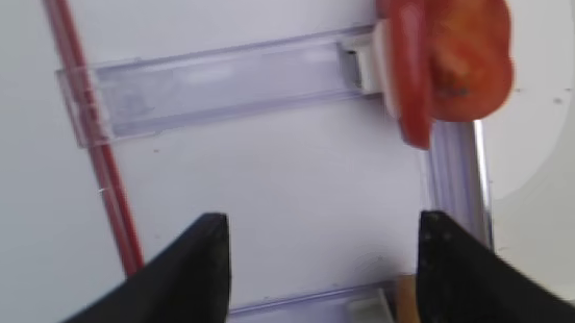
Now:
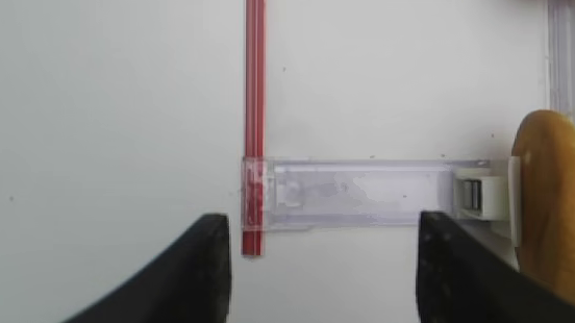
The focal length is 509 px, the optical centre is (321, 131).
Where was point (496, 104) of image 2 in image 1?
[379, 229]
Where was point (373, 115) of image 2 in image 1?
[259, 263]
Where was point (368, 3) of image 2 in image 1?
[229, 157]
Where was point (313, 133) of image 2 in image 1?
hidden
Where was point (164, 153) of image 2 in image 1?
out of view
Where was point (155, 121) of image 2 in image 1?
[40, 312]
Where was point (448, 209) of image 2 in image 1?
out of view
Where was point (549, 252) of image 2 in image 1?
out of view
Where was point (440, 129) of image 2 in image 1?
[327, 263]
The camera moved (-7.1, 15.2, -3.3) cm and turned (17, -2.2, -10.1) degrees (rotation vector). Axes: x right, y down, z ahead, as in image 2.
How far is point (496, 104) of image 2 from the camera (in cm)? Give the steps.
Same point in image 1: (379, 229)
Lens distortion: small
Without the rotation = (379, 229) rotated by (-17, 2.2, 10.1) degrees = (372, 413)
Parallax in y = 413 − 104 = 309 px
Pixels from centre = 413 − 131 = 282 px
Depth = (focal length × move down − pixels from centre × move ahead) ÷ parallax = (509 × 15.2 − 282 × (-3.3)) ÷ 309 = (7736.8 − (-930.6)) ÷ 309 = 8667.4 ÷ 309 = 28.0 cm
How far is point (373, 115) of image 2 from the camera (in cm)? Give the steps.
Same point in image 1: (259, 263)
Lens distortion: small
Without the rotation = (259, 263) rotated by (-17, 2.2, 10.1) degrees = (233, 428)
Parallax in y = 428 − 115 = 313 px
Pixels from centre = 428 − 131 = 297 px
Depth = (focal length × move down − pixels from centre × move ahead) ÷ parallax = (509 × 15.2 − 297 × (-3.3)) ÷ 313 = (7736.8 − (-980.1)) ÷ 313 = 8716.9 ÷ 313 = 27.8 cm
